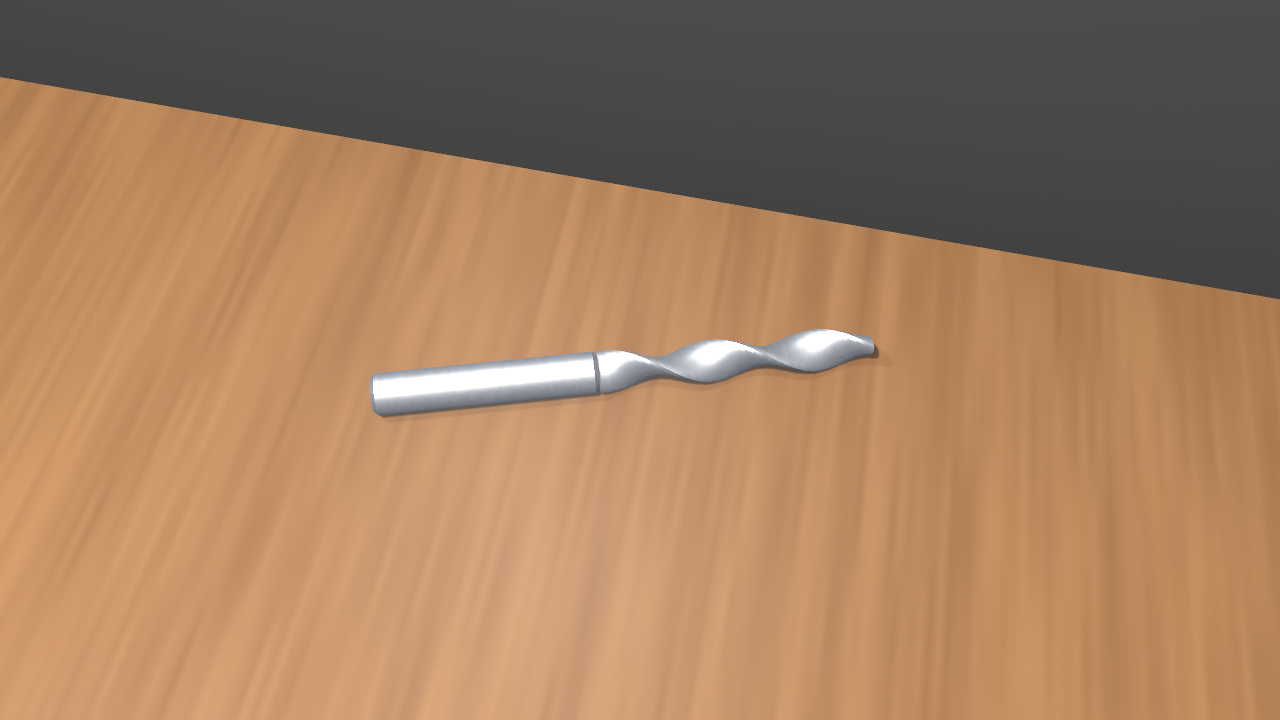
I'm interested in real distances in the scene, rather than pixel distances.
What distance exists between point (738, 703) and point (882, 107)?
0.10 meters

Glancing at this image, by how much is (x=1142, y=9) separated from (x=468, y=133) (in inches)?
4.51

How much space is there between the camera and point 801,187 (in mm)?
239

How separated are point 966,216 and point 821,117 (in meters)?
0.03

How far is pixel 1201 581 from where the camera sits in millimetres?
201

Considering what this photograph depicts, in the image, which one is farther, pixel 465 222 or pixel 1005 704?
pixel 465 222

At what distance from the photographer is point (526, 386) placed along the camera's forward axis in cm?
21.8

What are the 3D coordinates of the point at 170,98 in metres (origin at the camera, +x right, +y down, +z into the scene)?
(-0.088, -0.049, 0.263)

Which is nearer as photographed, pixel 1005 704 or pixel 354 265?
pixel 1005 704

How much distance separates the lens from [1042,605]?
19.9cm

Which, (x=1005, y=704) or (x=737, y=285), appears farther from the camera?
(x=737, y=285)

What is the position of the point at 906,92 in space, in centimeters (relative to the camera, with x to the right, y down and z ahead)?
(4.1, -4.1, 21.7)

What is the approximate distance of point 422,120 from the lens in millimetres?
250

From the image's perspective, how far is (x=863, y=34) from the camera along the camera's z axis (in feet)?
0.69

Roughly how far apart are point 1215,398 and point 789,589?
76 millimetres

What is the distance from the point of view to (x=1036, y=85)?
0.690ft

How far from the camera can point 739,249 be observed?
241mm

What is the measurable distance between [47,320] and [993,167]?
157mm

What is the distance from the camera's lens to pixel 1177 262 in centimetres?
23.1

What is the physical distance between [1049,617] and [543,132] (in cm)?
11.6

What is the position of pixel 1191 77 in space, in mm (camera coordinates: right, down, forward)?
(79, -41, 202)
